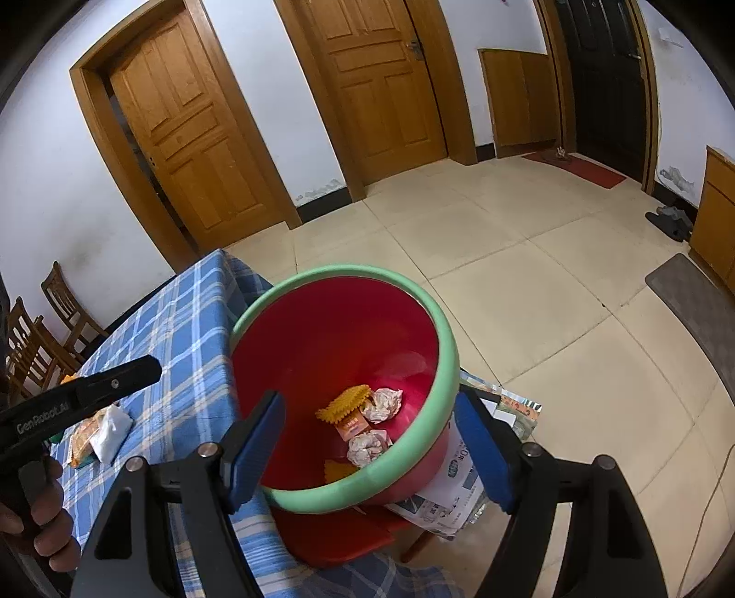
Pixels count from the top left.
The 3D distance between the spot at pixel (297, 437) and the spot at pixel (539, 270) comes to 99 cm.
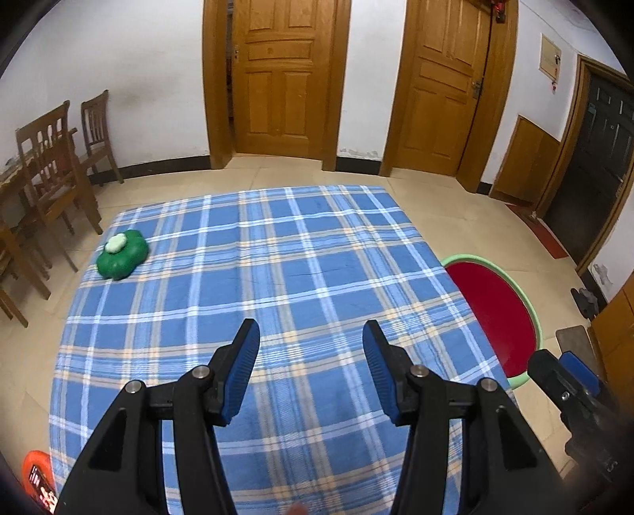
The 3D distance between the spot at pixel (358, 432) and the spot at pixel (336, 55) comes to 178 cm.
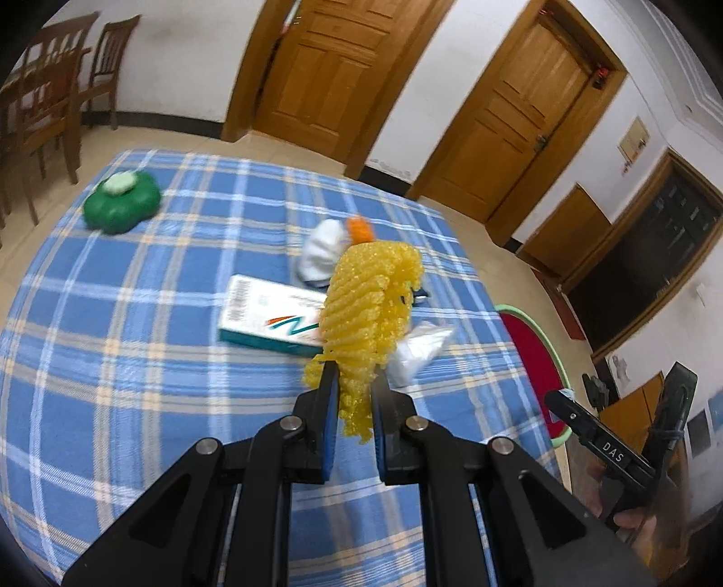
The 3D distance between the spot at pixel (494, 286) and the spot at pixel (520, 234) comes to 81 cm.
